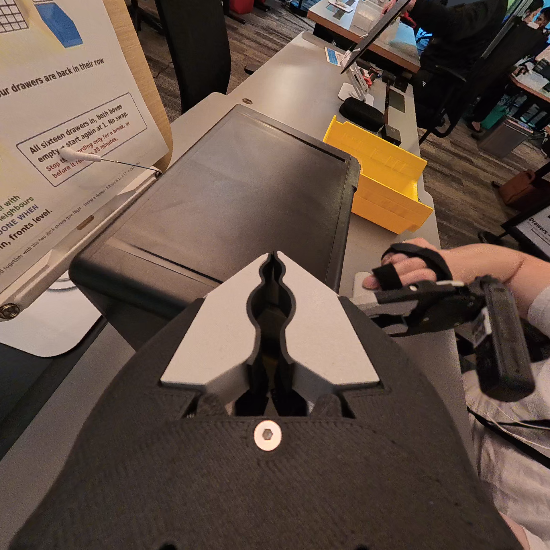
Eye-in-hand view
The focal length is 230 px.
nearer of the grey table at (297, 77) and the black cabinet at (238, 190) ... the black cabinet
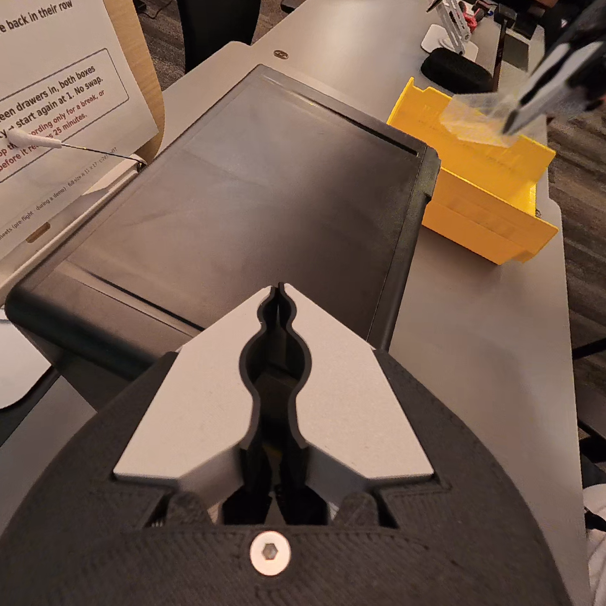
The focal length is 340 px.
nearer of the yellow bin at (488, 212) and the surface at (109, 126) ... the surface at (109, 126)
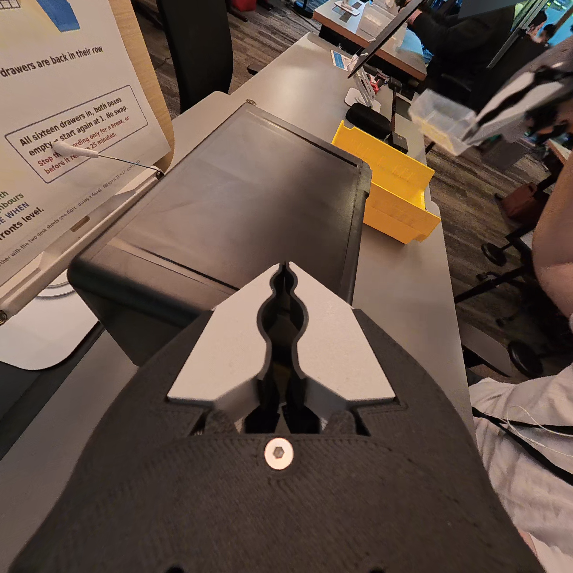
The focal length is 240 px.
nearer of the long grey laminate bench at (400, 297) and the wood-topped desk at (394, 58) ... the long grey laminate bench
